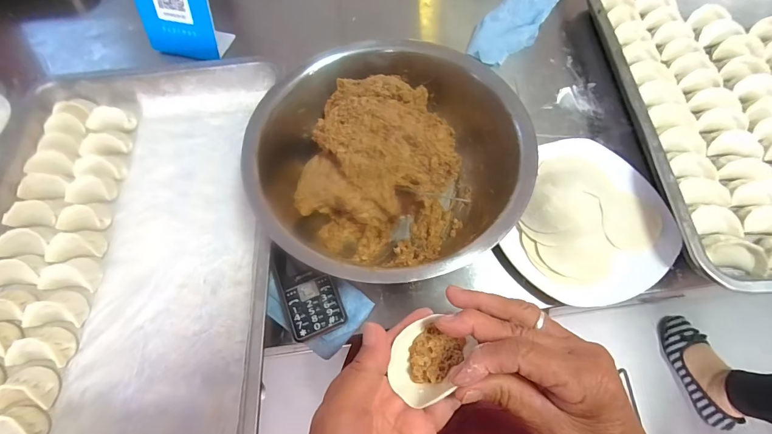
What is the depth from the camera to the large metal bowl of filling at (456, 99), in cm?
37.3
